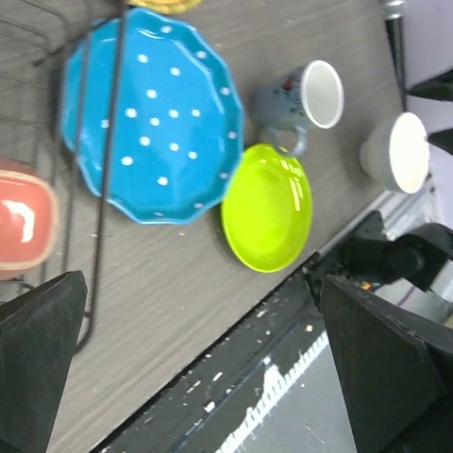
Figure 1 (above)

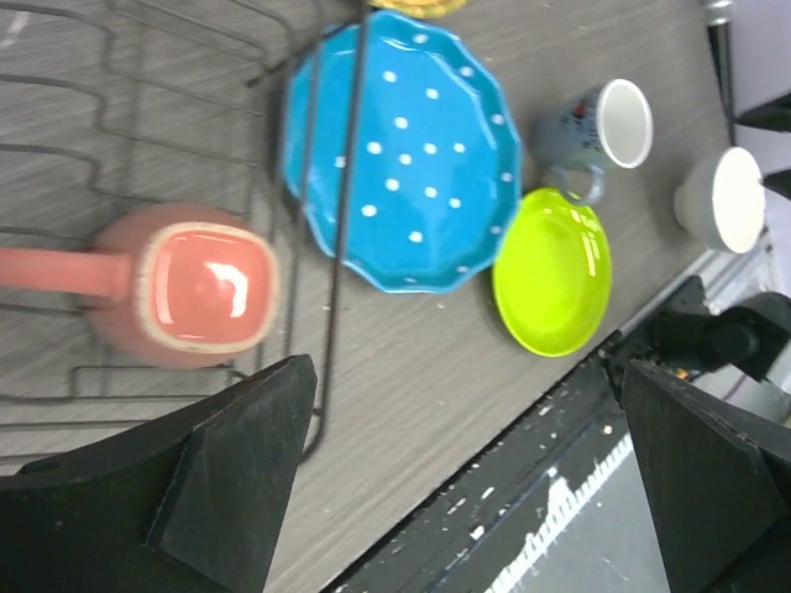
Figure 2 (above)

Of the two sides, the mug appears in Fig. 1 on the right.
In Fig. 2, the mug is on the right.
